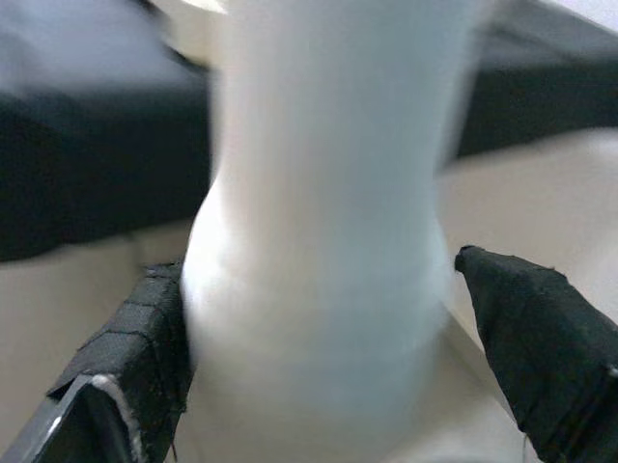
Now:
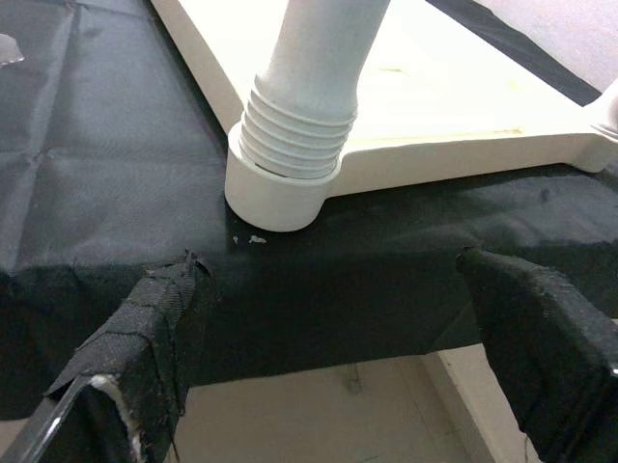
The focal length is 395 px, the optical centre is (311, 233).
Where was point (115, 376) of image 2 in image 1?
on the gripper
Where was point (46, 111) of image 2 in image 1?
out of view
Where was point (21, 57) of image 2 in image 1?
out of view
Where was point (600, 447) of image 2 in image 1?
on the gripper
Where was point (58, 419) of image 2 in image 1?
on the gripper
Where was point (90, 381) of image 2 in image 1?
on the gripper
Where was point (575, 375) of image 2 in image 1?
on the gripper
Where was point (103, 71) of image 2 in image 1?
out of view
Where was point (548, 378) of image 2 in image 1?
on the gripper
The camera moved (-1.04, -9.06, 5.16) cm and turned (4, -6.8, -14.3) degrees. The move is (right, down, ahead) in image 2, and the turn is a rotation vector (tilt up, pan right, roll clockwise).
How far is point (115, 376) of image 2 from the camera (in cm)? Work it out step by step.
Match in image 1: it moves with the camera, so can't triangulate
Estimated depth ≈ 5.8 cm
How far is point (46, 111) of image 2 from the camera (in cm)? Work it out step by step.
Match in image 1: out of view, so can't triangulate
Estimated depth ≈ 19.4 cm
